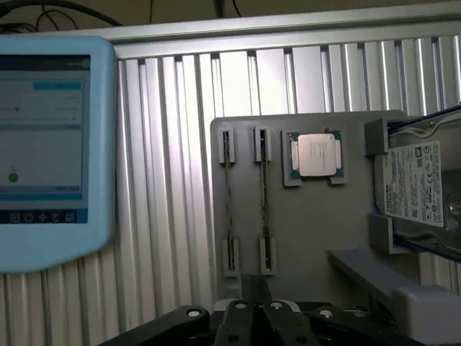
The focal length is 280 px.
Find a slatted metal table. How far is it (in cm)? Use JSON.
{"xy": [173, 181], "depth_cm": 30.6}
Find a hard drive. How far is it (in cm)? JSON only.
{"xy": [425, 195], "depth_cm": 21.4}
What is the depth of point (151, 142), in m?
0.307
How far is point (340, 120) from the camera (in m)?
0.298
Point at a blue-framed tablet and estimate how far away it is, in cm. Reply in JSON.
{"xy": [50, 144], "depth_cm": 27.3}
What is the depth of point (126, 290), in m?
0.303
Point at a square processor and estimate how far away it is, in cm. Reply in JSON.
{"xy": [315, 154], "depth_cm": 28.3}
